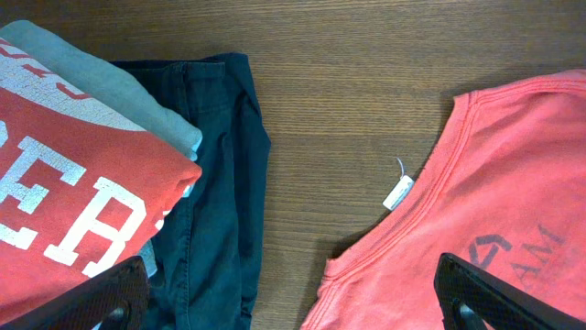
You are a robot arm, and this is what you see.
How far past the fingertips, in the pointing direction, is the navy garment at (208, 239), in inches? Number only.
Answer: 4.4
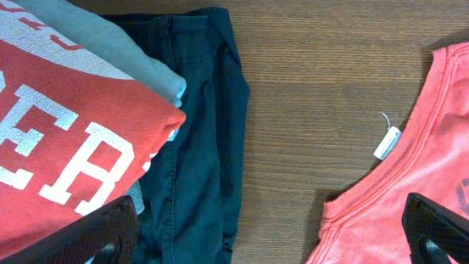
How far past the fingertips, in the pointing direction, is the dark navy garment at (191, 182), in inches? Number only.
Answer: 4.1
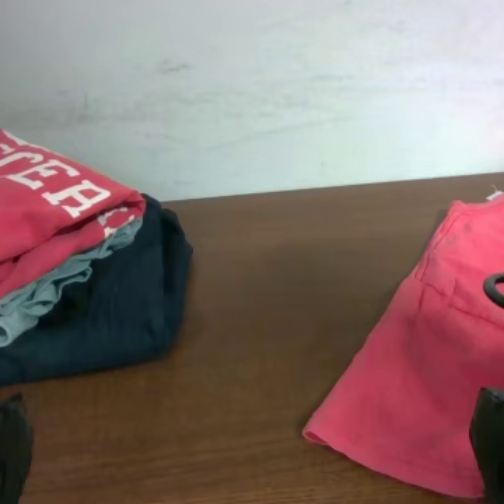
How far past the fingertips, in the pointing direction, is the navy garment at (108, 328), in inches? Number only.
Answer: 8.1
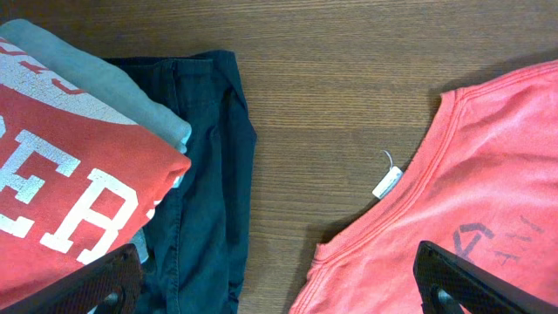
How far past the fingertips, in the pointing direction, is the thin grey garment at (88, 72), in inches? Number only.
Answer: 5.3
